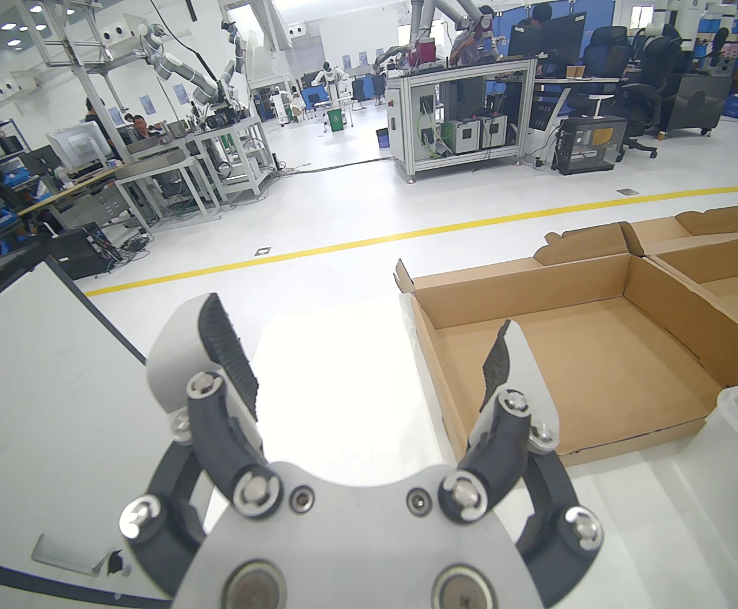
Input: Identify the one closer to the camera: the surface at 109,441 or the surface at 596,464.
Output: the surface at 596,464
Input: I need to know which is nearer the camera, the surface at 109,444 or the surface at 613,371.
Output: the surface at 613,371
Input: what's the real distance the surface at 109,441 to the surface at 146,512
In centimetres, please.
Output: approximately 55cm
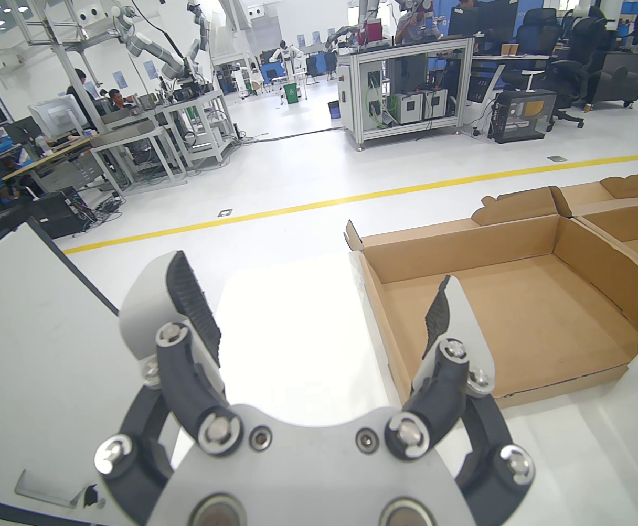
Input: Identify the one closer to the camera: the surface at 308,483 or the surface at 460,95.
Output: the surface at 308,483
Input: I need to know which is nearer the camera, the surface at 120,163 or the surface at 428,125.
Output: the surface at 428,125
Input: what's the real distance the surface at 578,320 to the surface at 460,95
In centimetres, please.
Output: approximately 333cm
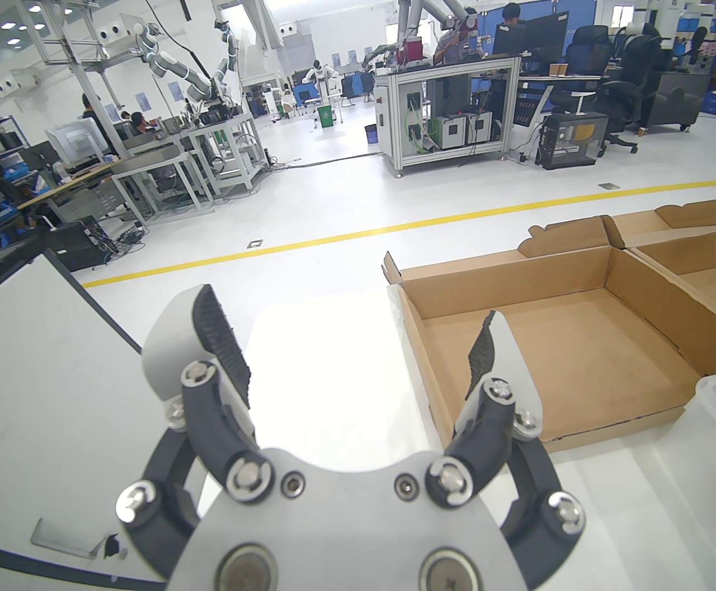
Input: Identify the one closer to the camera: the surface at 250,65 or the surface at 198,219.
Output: the surface at 198,219
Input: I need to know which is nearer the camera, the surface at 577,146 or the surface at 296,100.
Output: the surface at 577,146
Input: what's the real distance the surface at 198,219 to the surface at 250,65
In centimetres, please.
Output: approximately 355cm
